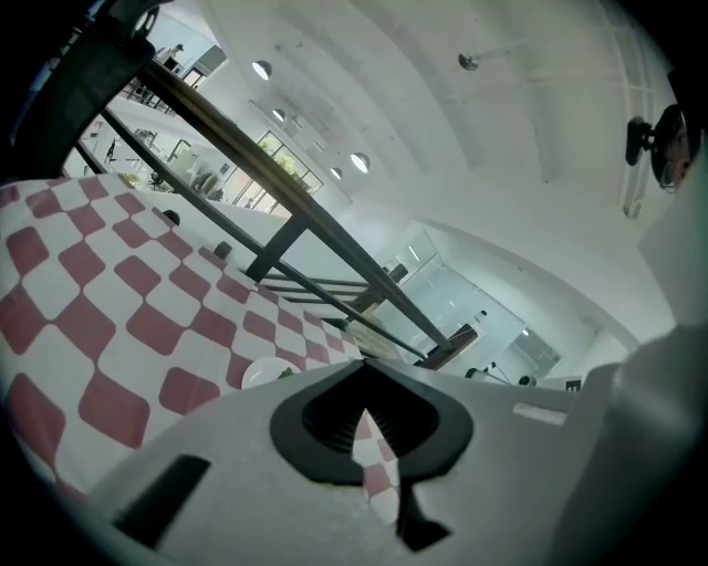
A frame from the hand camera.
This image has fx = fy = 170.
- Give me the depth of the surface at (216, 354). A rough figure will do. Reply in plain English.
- The surface at (216, 354) has a depth from the camera of 0.23 meters.
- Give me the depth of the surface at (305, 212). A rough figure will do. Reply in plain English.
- The surface at (305, 212) has a depth from the camera of 0.49 meters.
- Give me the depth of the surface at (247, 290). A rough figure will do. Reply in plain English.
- The surface at (247, 290) has a depth from the camera of 0.42 meters.
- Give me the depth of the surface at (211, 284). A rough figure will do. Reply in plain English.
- The surface at (211, 284) has a depth from the camera of 0.32 meters.
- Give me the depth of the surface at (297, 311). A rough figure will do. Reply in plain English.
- The surface at (297, 311) has a depth from the camera of 0.54 meters.
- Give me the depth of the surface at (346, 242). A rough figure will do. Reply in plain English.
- The surface at (346, 242) has a depth from the camera of 0.58 meters.
